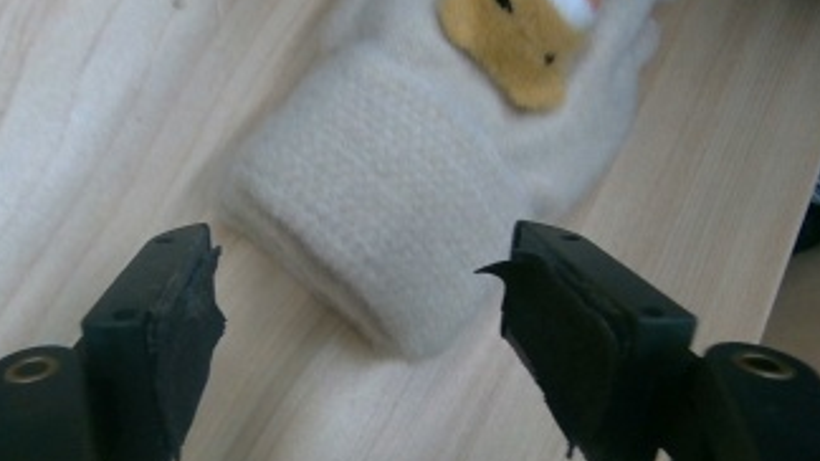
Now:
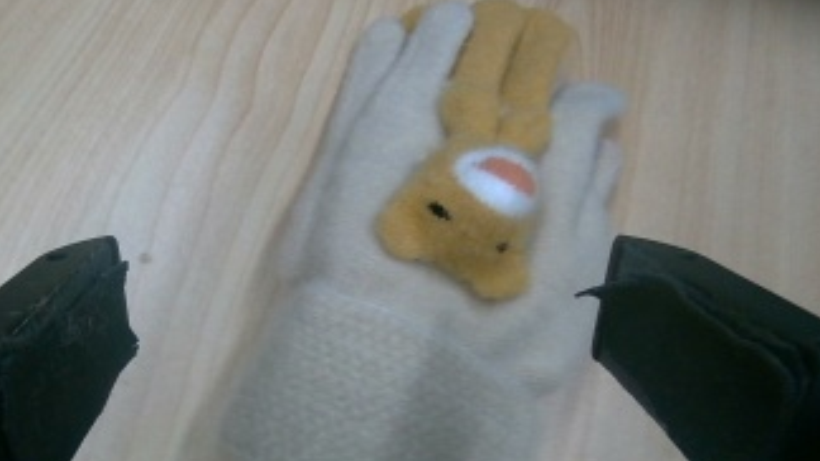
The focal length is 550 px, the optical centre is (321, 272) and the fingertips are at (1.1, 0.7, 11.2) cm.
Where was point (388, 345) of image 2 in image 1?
[424, 116]
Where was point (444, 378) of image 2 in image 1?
[466, 162]
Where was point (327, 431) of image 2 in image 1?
[350, 178]
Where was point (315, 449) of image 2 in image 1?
[335, 191]
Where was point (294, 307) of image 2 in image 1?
[339, 63]
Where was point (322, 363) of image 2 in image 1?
[358, 116]
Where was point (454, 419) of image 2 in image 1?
[465, 201]
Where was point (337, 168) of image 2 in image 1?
out of view
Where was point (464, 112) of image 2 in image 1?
out of view
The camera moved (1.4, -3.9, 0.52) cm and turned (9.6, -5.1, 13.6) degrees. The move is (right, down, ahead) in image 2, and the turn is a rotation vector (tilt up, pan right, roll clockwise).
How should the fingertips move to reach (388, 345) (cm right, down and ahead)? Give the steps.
Match in image 1: (424, 116)
Lens distortion: small
Corrected for the turn = (424, 116) rotated by (-9.6, 5.1, -13.6) degrees = (442, 184)
Parallax in y = 184 − 345 = -161 px
Pixels from centre = 184 − 272 = -88 px
Depth = (focal length × move down − pixels from centre × move ahead) ÷ parallax = (550 × (-3.9) − (-88) × 0.52) ÷ (-161) = (-2145 − (-45.76)) ÷ (-161) = -2099.24 ÷ (-161) = 13.0 cm
Right of the camera = (x − centre x) × depth ÷ focal length = (388 − 321) × 13.0 ÷ 550 = 1.6 cm
Down from the camera = (y − centre y) × depth ÷ focal length = (345 − 272) × 13.0 ÷ 550 = 1.7 cm
Offset = (right, down, depth) − fingertips = (1.6, 1.7, 13.0) − (1.1, 0.7, 11.2) = (0.5, 1.0, 1.8) cm
Would the fingertips close on that exact spot? maybe
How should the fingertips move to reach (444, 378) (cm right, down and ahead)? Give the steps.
Match in image 1: (466, 162)
Lens distortion: small
Corrected for the turn = (466, 162) rotated by (-9.6, 5.1, -13.6) degrees = (496, 217)
Parallax in y = 217 − 378 = -161 px
Pixels from centre = 217 − 272 = -55 px
Depth = (focal length × move down − pixels from centre × move ahead) ÷ parallax = (550 × (-3.9) − (-55) × 0.52) ÷ (-161) = (-2145 − (-28.6)) ÷ (-161) = -2116.4 ÷ (-161) = 13.1 cm
Right of the camera = (x − centre x) × depth ÷ focal length = (444 − 321) × 13.1 ÷ 550 = 2.9 cm
Down from the camera = (y − centre y) × depth ÷ focal length = (378 − 272) × 13.1 ÷ 550 = 2.5 cm
Offset = (right, down, depth) − fingertips = (2.9, 2.5, 13.1) − (1.1, 0.7, 11.2) = (1.8, 1.8, 1.9) cm
Would the fingertips close on that exact spot? no
